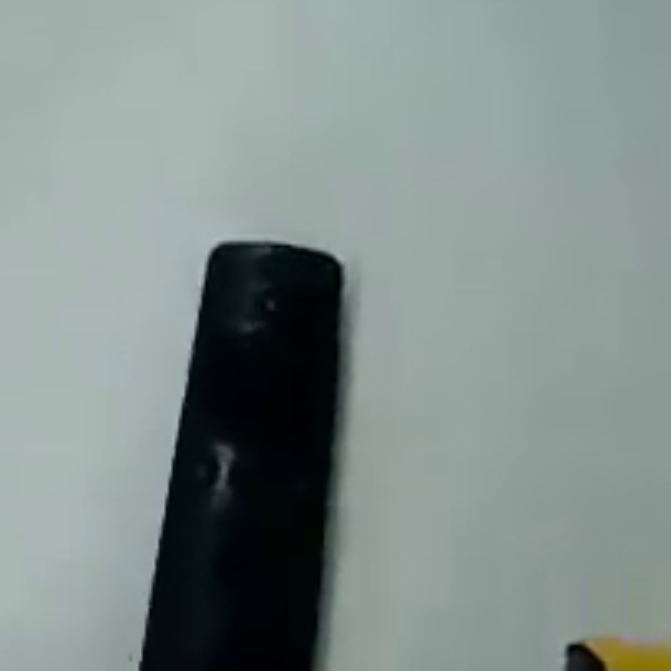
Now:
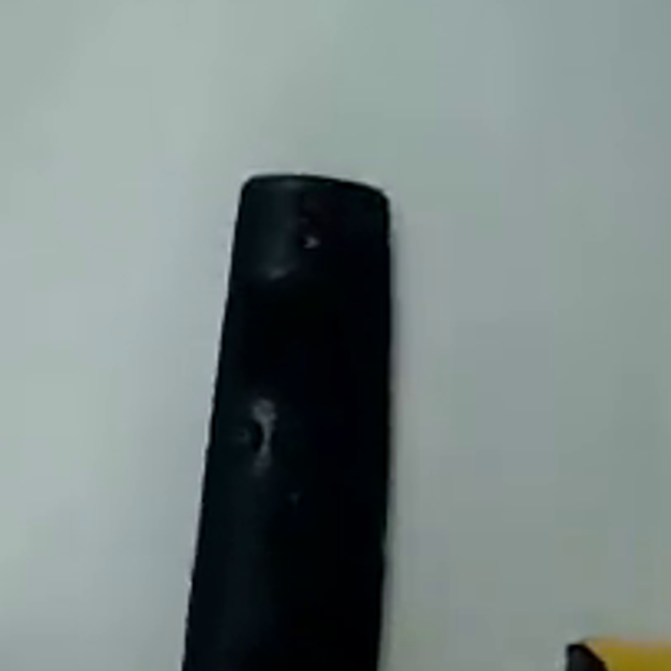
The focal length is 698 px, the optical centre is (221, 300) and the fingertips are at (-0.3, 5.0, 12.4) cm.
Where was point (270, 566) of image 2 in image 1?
[220, 584]
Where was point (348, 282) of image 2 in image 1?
[301, 338]
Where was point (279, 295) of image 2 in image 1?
[240, 349]
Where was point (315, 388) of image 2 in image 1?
[268, 432]
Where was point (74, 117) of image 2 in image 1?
[68, 174]
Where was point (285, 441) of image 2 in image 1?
[241, 476]
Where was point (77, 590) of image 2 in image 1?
[53, 604]
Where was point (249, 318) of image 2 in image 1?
[213, 364]
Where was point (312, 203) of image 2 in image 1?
[273, 267]
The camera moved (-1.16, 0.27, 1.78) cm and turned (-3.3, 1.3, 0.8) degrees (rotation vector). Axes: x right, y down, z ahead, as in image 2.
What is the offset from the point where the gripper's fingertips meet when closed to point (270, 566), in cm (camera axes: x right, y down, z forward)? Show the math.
In image 1: (220, 584)
Lens distortion: large, but it mostly cancels out here
With the camera's turn undone = (220, 584) rotated by (3.3, -1.3, -0.8) degrees = (208, 538)
Disparity in x = 208 - 270 = -62 px
Pixels from centre = 208 - 221 = -13 px
Depth = (focal length × move right - pixels from centre × move ahead) / disparity = (698 × (-1.16) - (-13) × 1.78) / (-62) = (-809.68 - (-23.14)) / (-62) = -786.54 / (-62) = 12.7 cm
Right of the camera ≈ 0.9 cm
Down from the camera ≈ 5.1 cm
Offset = (right, down, depth) - fingertips = (0.9, 5.1, 12.7) - (-0.3, 5.0, 12.4) = (1.2, 0.1, 0.3) cm
Between the fingers? yes
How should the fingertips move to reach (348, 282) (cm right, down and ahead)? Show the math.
In image 1: (301, 338)
Lens distortion: small
With the camera's turn undone = (301, 338) rotated by (3.3, -1.3, -0.8) degrees = (285, 297)
Disparity in x = 285 - 348 = -63 px
Pixels from centre = 285 - 221 = 64 px
Depth = (focal length × move right - pixels from centre × move ahead) / disparity = (698 × (-1.16) - 64 × 1.78) / (-63) = (-809.68 - 113.92) / (-63) = -923.6 / (-63) = 14.7 cm
Right of the camera = (x - centre x) × depth / focal length = (348 - 221) × 14.7 / 698 = 2.7 cm
Down from the camera = (y - centre y) × depth / focal length = (282 - 300) × 14.7 / 698 = -0.4 cm
Offset = (right, down, depth) - fingertips = (2.7, -0.4, 14.7) - (-0.3, 5.0, 12.4) = (3.0, -5.4, 2.3) cm
Between the fingers? no
